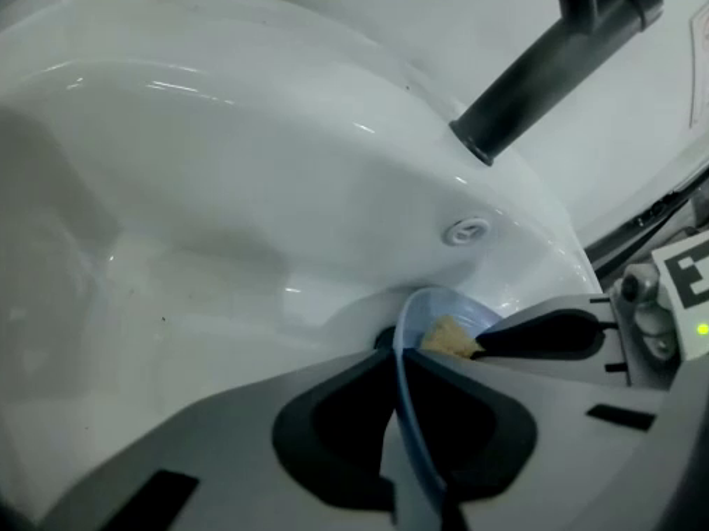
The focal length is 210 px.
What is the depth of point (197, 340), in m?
0.09
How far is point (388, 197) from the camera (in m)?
0.11
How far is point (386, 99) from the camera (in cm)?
10.1
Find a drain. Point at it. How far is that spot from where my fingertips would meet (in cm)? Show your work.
Where the fingertips would meet: at (401, 345), depth: about 11.0 cm
Drain: at (464, 232), depth: about 13.9 cm
Ahead = object depth - fingertip depth = 13.9 - 11.0 = 2.9 cm
Right of the fingertips: about 4.5 cm
Down from the fingertips: about -6.4 cm
Distance = sqrt(ahead^2 + right^2 + down^2) = sqrt(2.9^2 + 4.5^2 + (-6.4)^2) = 8.3 cm
